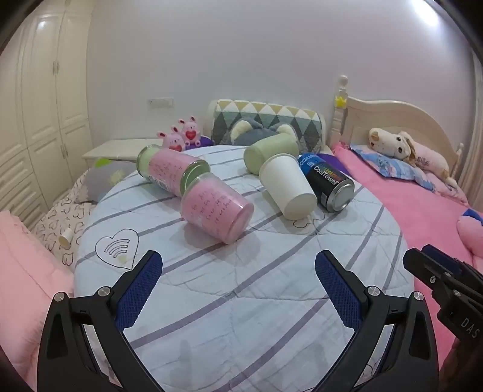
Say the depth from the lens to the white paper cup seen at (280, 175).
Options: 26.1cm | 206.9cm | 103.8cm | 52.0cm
26.1cm
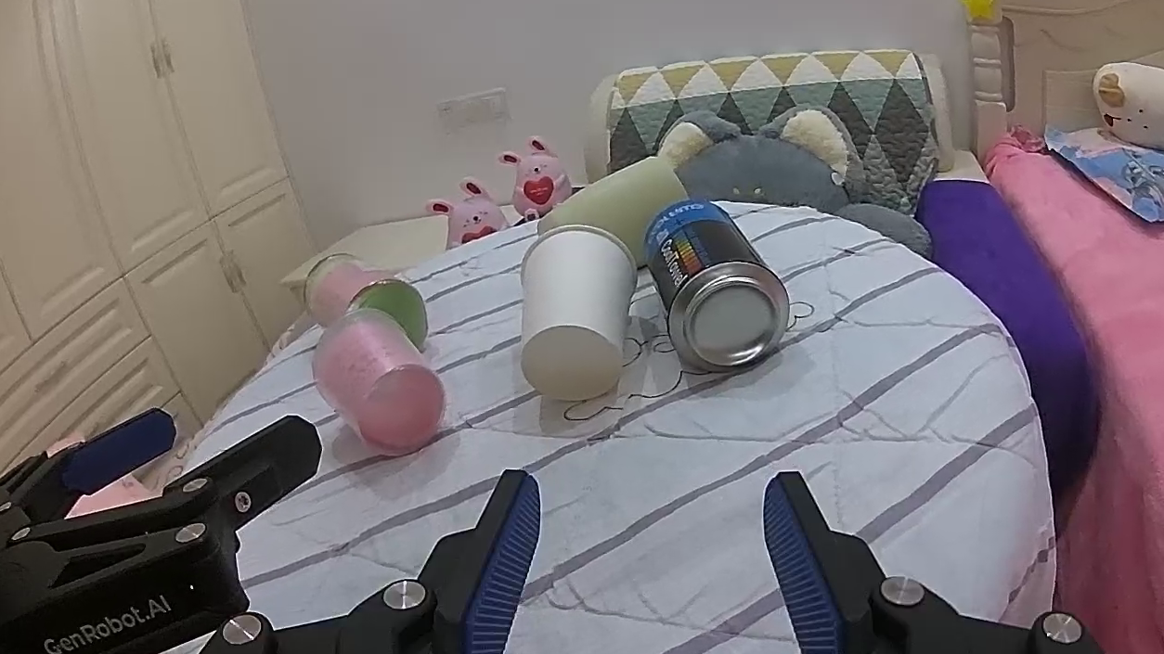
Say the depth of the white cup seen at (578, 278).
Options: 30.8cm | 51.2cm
30.8cm
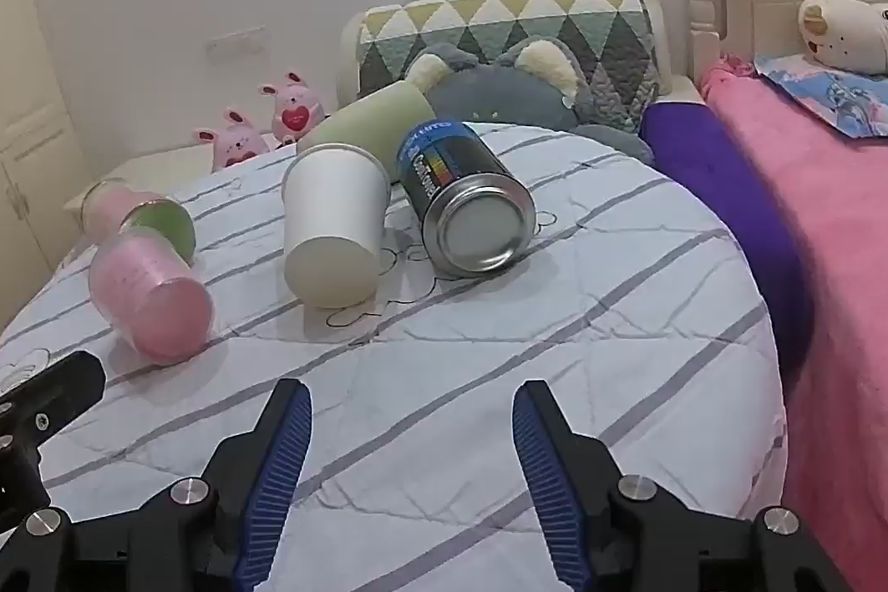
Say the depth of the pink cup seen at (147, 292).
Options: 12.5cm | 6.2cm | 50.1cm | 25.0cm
25.0cm
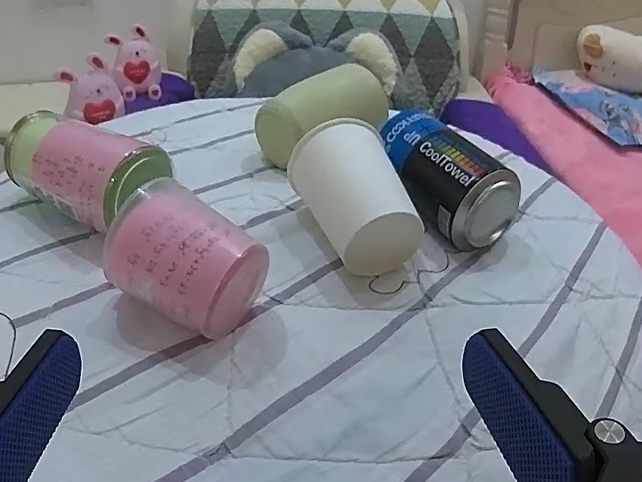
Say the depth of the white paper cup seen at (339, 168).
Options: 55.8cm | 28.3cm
28.3cm
